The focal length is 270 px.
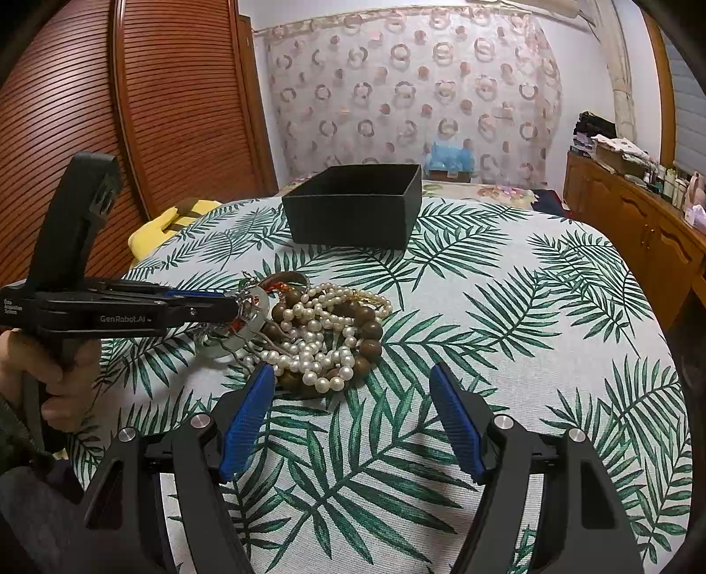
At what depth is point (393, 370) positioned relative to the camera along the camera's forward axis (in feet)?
0.512

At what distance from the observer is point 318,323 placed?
171 mm

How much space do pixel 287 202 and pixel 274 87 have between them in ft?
7.572

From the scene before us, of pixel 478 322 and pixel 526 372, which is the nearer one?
pixel 526 372

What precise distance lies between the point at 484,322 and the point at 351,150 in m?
2.178

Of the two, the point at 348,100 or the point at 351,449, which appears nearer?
the point at 351,449

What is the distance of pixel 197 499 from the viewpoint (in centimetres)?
4.0

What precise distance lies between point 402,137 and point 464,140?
0.474m

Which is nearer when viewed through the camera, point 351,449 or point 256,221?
point 351,449

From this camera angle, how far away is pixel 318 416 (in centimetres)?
13.7

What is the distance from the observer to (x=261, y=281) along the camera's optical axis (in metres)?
0.250

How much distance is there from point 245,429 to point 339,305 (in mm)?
116

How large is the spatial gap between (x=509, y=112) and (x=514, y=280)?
6.655ft

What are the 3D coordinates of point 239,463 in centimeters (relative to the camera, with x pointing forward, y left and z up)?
(6.4, 3.4, -5.2)

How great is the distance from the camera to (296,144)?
2105 millimetres

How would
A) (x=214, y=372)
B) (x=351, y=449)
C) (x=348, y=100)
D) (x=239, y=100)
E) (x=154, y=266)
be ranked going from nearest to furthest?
(x=351, y=449), (x=214, y=372), (x=154, y=266), (x=239, y=100), (x=348, y=100)

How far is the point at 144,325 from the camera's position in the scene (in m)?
0.108

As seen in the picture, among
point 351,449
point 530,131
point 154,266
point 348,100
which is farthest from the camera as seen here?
point 348,100

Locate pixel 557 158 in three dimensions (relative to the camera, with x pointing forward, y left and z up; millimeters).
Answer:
(1486, -1562, 1006)

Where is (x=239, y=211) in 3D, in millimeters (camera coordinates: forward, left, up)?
(435, 197, 132)

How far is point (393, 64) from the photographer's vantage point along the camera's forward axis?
1504mm

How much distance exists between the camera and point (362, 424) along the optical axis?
0.130 m

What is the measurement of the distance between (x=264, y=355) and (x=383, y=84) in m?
2.162
